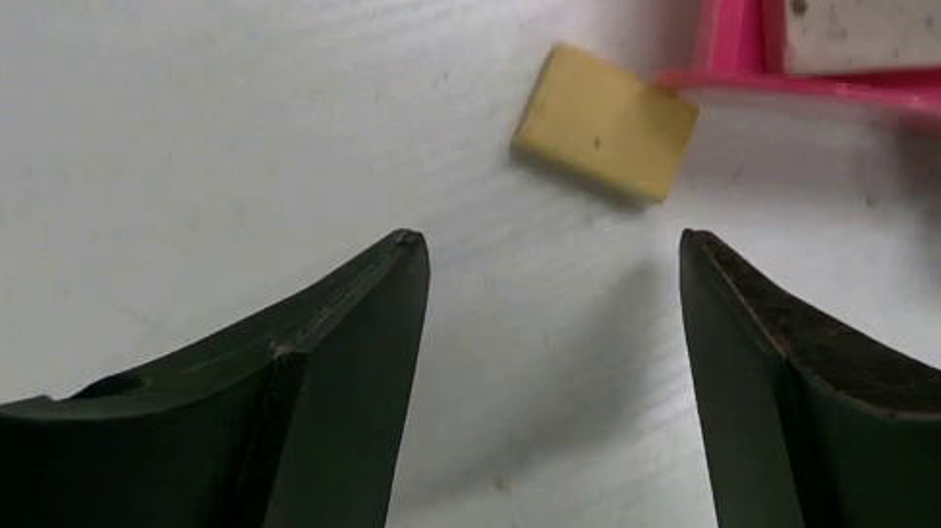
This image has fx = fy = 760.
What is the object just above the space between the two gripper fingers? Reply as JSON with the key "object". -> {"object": "yellow block"}
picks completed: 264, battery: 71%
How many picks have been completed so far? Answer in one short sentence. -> So far, 264 picks have been completed.
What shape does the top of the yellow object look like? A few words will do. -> A flat rectangle
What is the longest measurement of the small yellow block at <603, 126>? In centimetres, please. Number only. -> 3.3
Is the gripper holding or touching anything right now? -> No, the gripper's jaws are open and nothing is between them.
